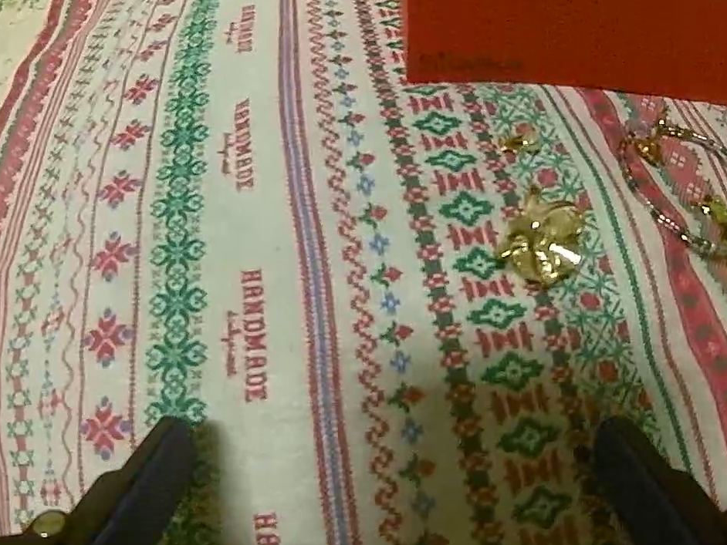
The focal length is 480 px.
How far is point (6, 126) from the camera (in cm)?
20.0
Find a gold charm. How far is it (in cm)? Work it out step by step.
Position in the image: (542, 239)
Opposite edges: (509, 224), (580, 255)
Size in the image = √((580 − 509)² + (255 − 224)²) = 77 px
Real size ≈ 2.4 cm
Distance = focal length × real size ÷ size in the image = 480 × 2.4 ÷ 77 = 15.0 cm
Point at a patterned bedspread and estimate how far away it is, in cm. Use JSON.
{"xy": [182, 186], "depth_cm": 15.3}
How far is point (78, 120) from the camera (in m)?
0.182
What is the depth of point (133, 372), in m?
0.126
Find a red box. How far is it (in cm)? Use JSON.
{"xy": [482, 13], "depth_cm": 14.1}
